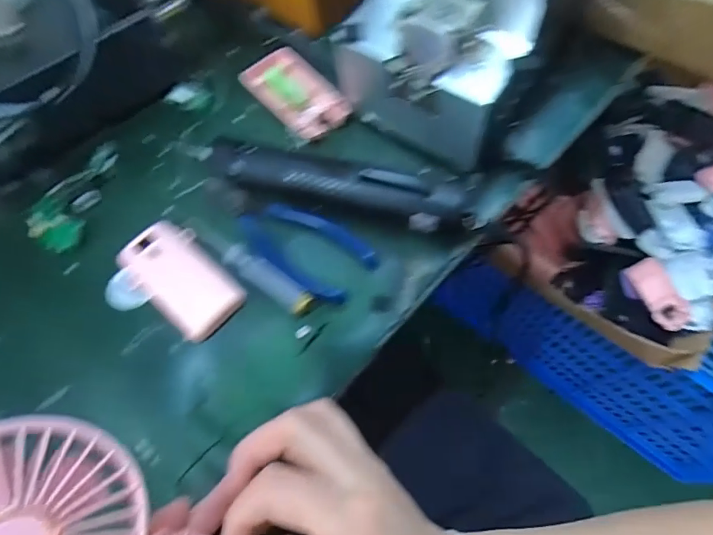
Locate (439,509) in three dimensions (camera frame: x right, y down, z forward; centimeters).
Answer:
(7.0, 20.2, 37.7)

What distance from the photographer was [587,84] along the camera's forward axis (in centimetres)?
39.8

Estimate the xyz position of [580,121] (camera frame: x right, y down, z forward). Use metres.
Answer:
(0.195, -0.126, 0.385)

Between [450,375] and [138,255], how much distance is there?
2.654 ft

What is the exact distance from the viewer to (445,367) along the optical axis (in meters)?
1.016

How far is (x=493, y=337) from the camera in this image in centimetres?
100.5

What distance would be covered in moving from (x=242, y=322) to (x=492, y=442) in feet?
0.825

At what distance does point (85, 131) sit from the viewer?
15.18 inches

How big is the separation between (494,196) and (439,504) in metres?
0.259

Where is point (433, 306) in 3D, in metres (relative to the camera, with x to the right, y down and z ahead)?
(0.171, 0.086, 0.998)

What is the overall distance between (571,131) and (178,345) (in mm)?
357

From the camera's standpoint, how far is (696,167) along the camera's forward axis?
26.38 inches

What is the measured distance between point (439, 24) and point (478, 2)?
0.090 ft

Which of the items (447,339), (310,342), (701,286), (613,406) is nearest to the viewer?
(310,342)

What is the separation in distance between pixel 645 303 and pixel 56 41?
67.7 cm

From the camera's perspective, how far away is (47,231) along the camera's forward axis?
0.360m

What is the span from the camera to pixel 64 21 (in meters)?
0.334

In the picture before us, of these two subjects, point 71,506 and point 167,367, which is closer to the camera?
point 71,506

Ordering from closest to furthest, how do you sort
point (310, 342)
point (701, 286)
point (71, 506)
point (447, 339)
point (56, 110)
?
point (71, 506)
point (310, 342)
point (56, 110)
point (701, 286)
point (447, 339)

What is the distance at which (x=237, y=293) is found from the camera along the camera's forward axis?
0.337 meters

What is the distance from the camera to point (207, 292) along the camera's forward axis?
33.2cm

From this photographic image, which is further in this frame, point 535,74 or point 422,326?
point 422,326

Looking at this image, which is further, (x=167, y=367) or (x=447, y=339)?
(x=447, y=339)
